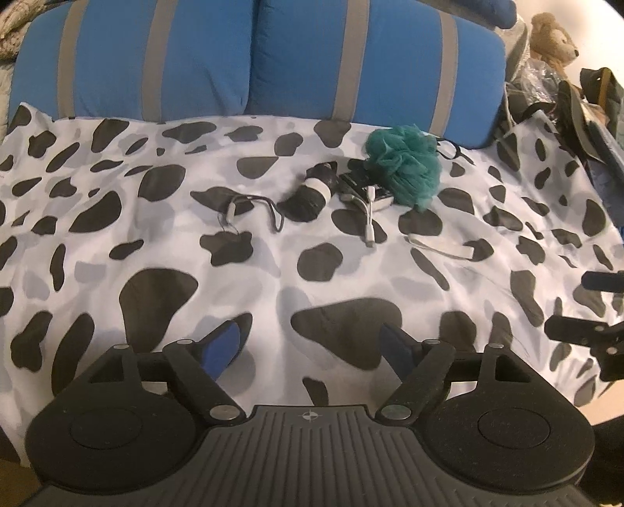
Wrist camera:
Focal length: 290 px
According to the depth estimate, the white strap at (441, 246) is 0.365 m from the camera.
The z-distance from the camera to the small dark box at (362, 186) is 0.396 m.
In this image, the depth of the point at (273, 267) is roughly 0.302 m.
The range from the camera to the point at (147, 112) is 0.468 m.
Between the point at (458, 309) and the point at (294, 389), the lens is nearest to the point at (294, 389).
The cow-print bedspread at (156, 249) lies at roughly 0.285 m from the camera.
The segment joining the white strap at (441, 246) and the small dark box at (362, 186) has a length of 0.139 m.
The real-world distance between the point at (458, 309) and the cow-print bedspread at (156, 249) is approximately 0.343 m.
